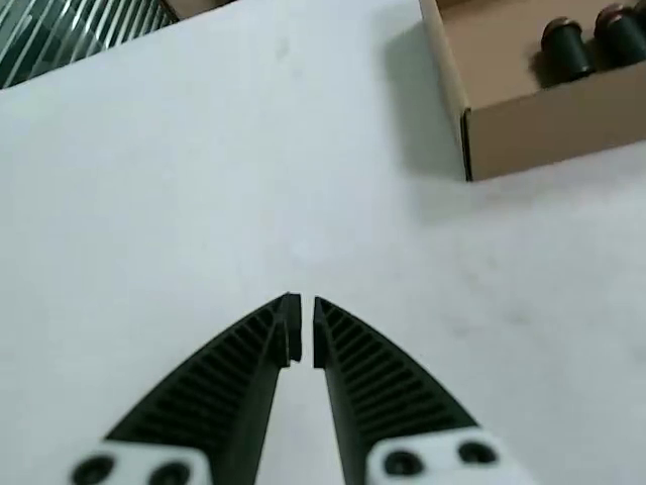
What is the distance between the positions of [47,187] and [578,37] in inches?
14.63

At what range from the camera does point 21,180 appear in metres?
0.370

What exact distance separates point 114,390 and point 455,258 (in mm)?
191

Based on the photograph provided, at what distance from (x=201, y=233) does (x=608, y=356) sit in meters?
0.218

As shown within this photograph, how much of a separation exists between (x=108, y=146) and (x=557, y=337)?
0.331 metres

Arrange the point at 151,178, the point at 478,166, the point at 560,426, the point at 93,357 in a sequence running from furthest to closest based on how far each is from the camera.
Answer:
the point at 151,178, the point at 93,357, the point at 478,166, the point at 560,426

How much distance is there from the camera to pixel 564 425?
0.561 feet

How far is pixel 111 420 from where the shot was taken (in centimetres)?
23.6

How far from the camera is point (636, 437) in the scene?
16.2 cm

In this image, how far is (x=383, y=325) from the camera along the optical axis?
21.4 centimetres

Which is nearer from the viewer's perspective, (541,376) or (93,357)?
(541,376)

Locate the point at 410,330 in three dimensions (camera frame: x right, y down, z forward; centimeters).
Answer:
(4.0, 4.1, 20.8)

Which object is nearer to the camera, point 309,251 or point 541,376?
point 541,376

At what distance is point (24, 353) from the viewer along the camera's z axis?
28.0 cm

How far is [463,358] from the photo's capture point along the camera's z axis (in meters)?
0.195

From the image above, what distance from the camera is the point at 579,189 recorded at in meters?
0.217

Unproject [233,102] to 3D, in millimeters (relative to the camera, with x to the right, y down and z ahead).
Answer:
(-65, -101, 332)
